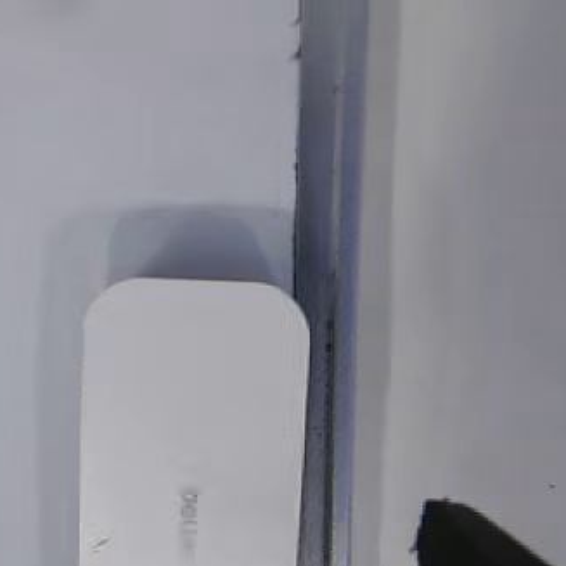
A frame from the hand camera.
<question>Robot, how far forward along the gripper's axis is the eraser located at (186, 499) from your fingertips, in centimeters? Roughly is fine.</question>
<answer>11 cm.</answer>
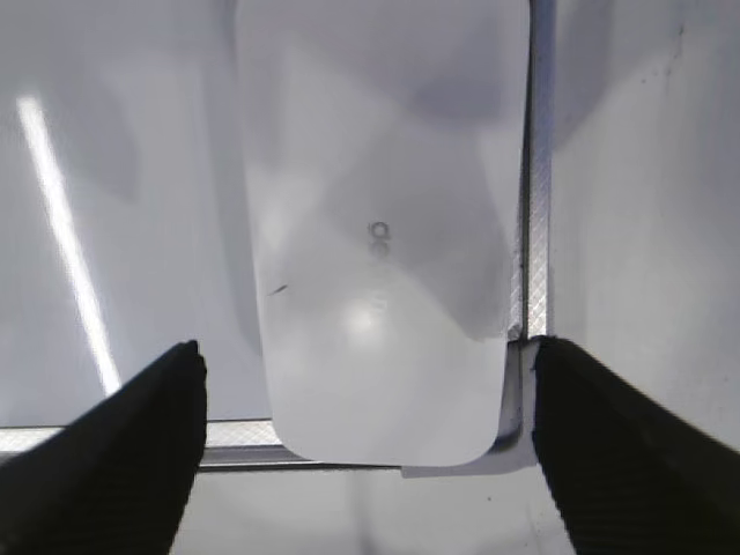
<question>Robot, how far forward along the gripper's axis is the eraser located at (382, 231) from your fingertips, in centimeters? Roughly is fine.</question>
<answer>3 cm.</answer>
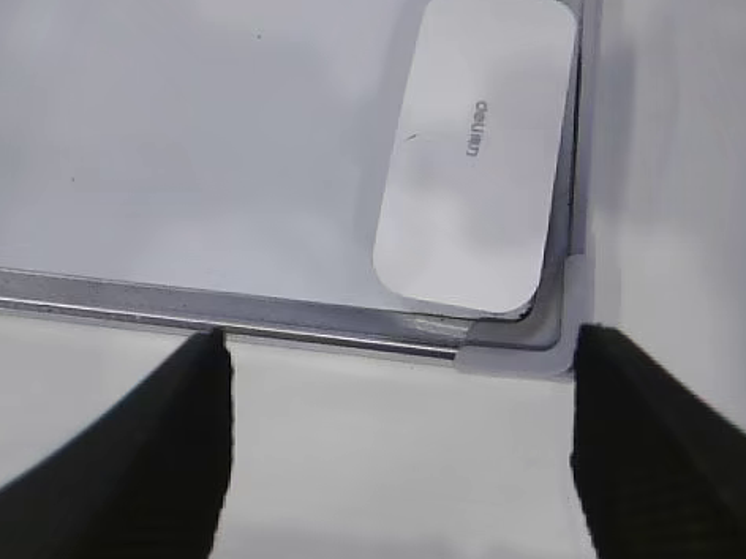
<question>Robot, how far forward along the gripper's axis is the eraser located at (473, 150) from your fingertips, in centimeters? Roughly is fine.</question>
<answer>18 cm.</answer>
